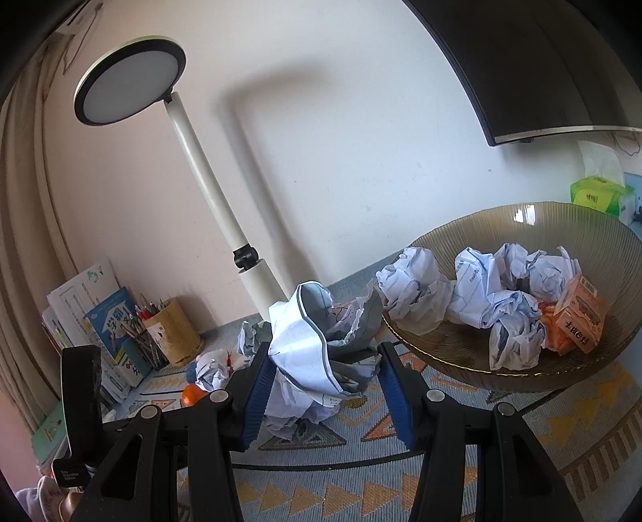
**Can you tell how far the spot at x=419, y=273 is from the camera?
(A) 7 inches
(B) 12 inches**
(A) 7 inches

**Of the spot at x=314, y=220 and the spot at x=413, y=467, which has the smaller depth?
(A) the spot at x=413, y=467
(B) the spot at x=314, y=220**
(A) the spot at x=413, y=467

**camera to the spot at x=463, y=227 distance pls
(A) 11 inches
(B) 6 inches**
(A) 11 inches

